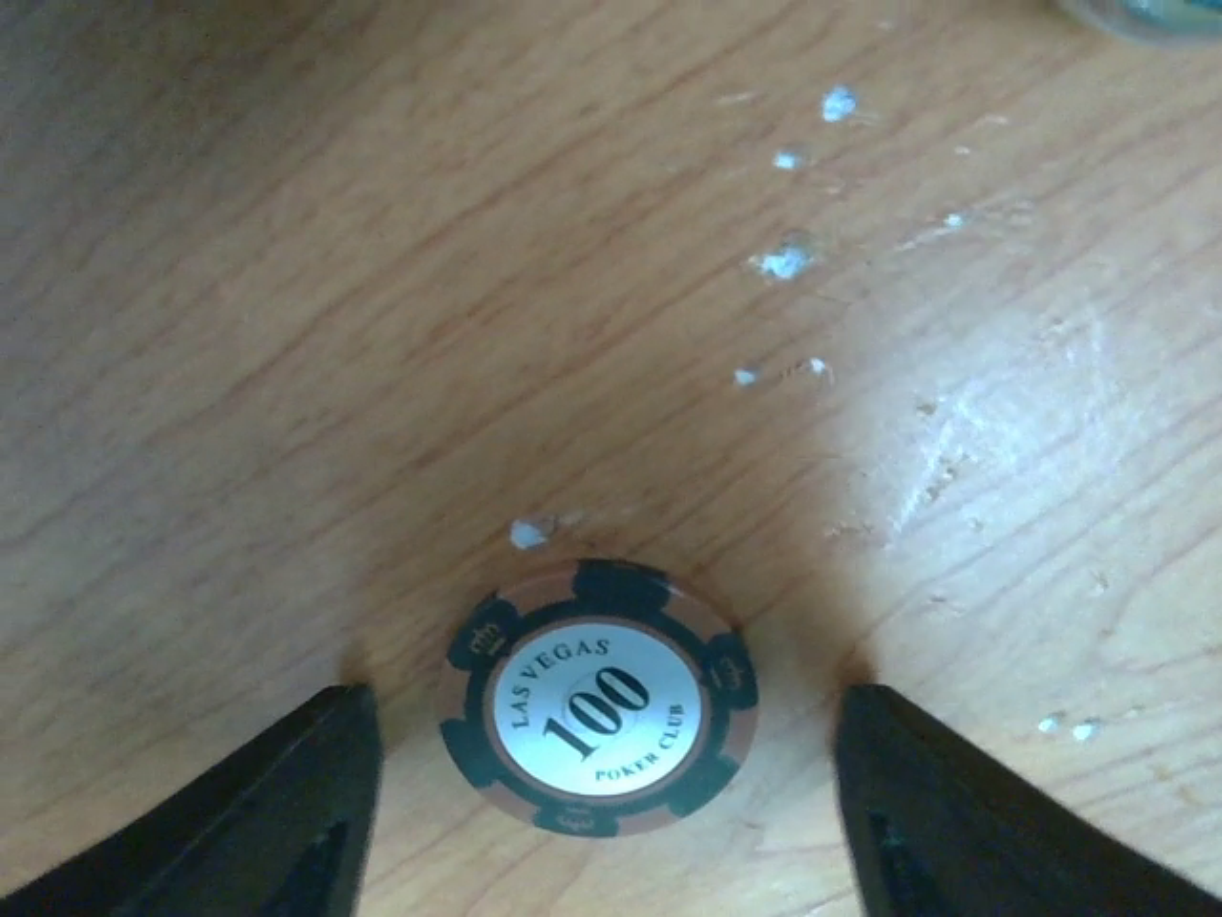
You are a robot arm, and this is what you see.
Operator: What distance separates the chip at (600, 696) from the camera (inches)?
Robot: ~3.6 inches
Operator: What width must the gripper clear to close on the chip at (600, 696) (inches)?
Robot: ~1.5 inches
